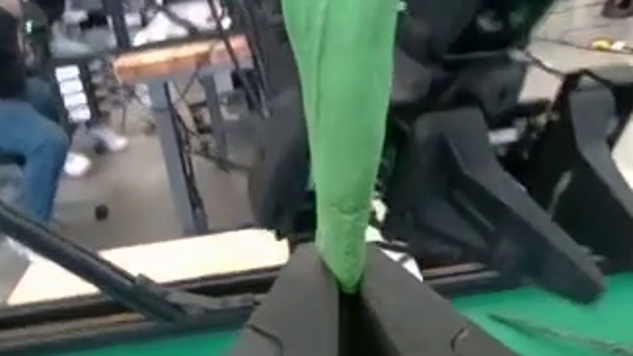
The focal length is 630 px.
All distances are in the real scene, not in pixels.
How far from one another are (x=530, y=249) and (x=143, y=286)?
0.397 m

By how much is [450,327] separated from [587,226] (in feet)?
0.660

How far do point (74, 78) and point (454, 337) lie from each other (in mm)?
2056

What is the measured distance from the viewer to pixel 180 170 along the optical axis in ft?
6.298

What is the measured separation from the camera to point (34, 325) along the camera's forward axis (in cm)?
60.6

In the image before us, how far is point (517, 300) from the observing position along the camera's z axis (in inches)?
21.83

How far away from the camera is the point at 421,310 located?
3.14 inches

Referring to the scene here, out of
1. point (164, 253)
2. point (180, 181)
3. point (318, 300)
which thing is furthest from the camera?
point (180, 181)

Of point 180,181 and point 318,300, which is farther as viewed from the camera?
point 180,181

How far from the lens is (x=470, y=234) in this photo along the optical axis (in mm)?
264

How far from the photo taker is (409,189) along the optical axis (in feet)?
0.867

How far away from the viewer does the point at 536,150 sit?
0.274 m

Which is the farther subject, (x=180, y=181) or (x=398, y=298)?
(x=180, y=181)

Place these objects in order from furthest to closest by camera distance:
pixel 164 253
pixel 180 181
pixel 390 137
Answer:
pixel 180 181
pixel 164 253
pixel 390 137

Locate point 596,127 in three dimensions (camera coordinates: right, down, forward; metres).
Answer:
(0.113, -0.021, 0.268)

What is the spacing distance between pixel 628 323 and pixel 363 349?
49.5cm

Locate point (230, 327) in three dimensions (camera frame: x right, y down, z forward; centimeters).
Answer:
(-7.9, 13.6, 57.1)

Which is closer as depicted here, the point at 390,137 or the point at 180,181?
the point at 390,137

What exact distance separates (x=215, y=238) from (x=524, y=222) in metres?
0.524

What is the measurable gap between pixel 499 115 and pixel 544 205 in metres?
0.041

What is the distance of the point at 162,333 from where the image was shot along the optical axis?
22.41 inches

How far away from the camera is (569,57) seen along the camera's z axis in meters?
3.834

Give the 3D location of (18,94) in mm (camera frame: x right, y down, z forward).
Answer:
(-1082, -304, 2203)
